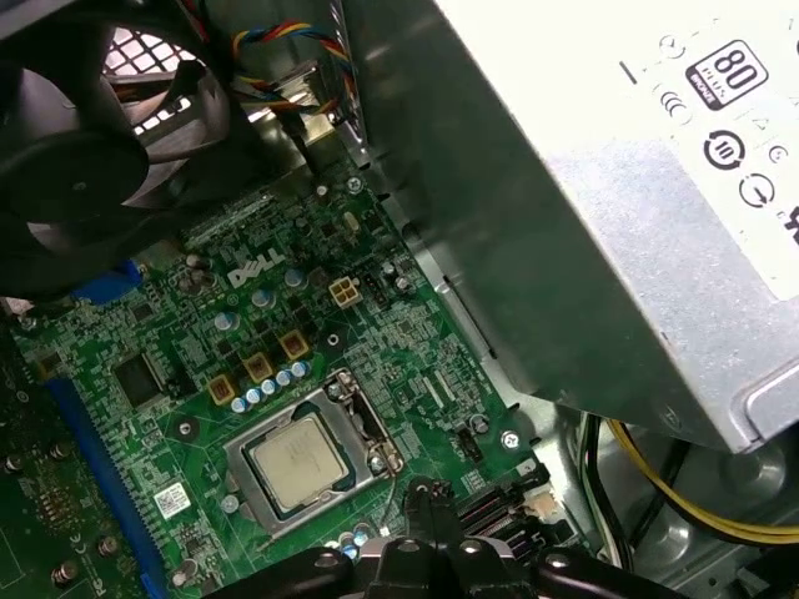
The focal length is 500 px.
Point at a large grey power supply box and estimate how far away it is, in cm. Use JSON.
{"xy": [589, 156], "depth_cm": 8.0}
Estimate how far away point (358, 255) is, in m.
0.22
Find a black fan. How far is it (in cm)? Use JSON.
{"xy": [98, 181], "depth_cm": 12.9}
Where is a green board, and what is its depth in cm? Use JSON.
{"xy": [397, 340], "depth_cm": 21.9}
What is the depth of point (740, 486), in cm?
21.9
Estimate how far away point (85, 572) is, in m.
0.17
